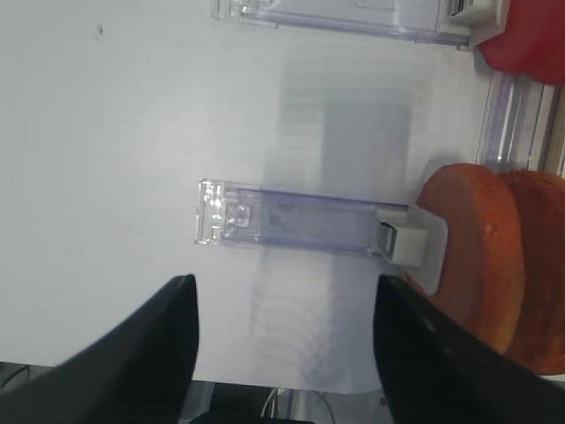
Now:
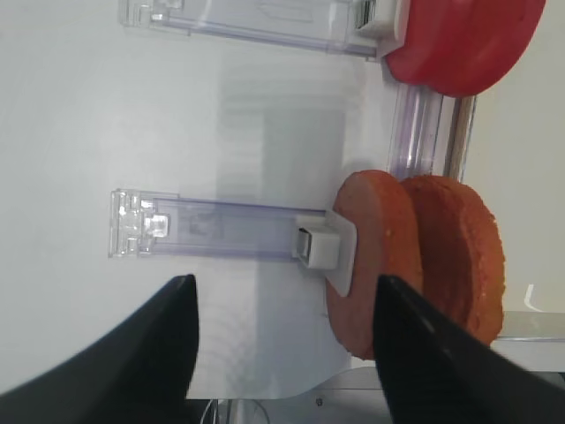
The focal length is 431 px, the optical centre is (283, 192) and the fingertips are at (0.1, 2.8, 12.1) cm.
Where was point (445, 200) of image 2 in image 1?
[548, 196]
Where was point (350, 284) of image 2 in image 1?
[438, 282]
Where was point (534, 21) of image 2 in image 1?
out of view
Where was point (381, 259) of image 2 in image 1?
[479, 256]
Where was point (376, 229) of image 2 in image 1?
[472, 225]
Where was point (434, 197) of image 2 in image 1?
[535, 193]
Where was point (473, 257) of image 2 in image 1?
out of view
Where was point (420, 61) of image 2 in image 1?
[524, 48]
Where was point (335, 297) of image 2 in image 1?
[422, 294]
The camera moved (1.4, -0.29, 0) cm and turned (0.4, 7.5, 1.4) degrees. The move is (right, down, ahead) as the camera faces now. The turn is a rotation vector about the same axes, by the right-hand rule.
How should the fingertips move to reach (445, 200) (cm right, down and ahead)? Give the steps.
Same point in image 1: (548, 196)
Lens distortion: small
Without the rotation = (548, 196) rotated by (-0.4, -7.5, -1.4) degrees = (476, 193)
Parallax in x = 476 - 445 = 31 px
Pixels from centre = 476 - 283 = 193 px
Depth = (focal length * move right - pixels from centre * move ahead) / parallax = (431 * 1.4 - 193 * 0) / 31 = (603.4 - 0) / 31 = 603.4 / 31 = 19.5 cm
Right of the camera = (x - centre x) * depth / focal length = (445 - 283) * 19.5 / 431 = 7.3 cm
Down from the camera = (y - centre y) * depth / focal length = (200 - 192) * 19.5 / 431 = 0.4 cm
Offset = (right, down, depth) - fingertips = (7.3, 0.4, 19.5) - (0.1, 2.8, 12.1) = (7.2, -2.4, 7.4) cm
Would closing now pinch that exact spot? no
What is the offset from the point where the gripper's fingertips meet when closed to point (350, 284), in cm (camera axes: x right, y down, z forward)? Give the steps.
Same point in image 1: (438, 282)
Lens distortion: small
Without the rotation = (438, 282) rotated by (-0.4, -7.5, -1.4) degrees = (379, 279)
Parallax in x = 379 - 350 = 29 px
Pixels from centre = 379 - 283 = 96 px
Depth = (focal length * move right - pixels from centre * move ahead) / parallax = (431 * 1.4 - 96 * 0) / 29 = (603.4 - 0) / 29 = 603.4 / 29 = 20.8 cm
Right of the camera = (x - centre x) * depth / focal length = (350 - 283) * 20.8 / 431 = 3.2 cm
Down from the camera = (y - centre y) * depth / focal length = (284 - 192) * 20.8 / 431 = 4.4 cm
Offset = (right, down, depth) - fingertips = (3.2, 4.4, 20.8) - (0.1, 2.8, 12.1) = (3.1, 1.6, 8.7) cm
Would closing now pinch that exact spot? no
